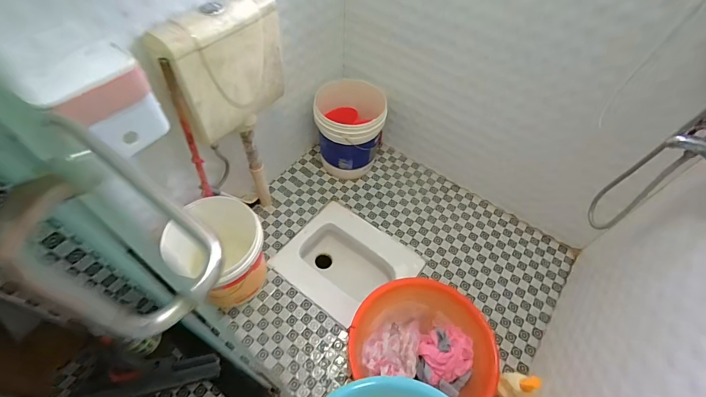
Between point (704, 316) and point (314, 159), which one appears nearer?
point (704, 316)

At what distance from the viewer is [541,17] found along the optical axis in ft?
3.626

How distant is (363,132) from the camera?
4.885 feet

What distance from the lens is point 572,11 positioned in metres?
1.030

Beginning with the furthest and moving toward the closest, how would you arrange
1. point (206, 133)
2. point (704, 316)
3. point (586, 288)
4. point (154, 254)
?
point (586, 288) → point (206, 133) → point (704, 316) → point (154, 254)

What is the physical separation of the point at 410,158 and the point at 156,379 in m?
1.434

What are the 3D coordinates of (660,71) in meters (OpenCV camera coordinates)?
(0.876, -0.362, 0.989)

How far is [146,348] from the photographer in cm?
106.0

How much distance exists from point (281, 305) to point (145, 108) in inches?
33.24

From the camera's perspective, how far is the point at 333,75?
162.4cm

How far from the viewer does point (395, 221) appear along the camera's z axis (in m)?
1.592

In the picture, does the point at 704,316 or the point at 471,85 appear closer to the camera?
the point at 704,316

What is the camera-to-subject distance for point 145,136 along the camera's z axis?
0.867 m

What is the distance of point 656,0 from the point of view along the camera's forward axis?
0.884 metres

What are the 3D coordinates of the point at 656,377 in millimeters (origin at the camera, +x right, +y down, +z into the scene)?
(579, 343, 662)

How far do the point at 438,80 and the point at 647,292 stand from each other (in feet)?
3.450

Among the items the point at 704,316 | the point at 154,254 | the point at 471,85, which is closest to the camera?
the point at 154,254

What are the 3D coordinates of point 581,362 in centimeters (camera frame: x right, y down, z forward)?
(61.9, 44.4, 94.1)

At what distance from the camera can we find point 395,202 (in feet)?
5.461

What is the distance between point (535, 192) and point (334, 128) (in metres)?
0.929

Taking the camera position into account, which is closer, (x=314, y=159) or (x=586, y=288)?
(x=586, y=288)

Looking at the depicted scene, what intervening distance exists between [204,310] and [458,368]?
35.72 inches

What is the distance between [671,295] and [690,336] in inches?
6.42
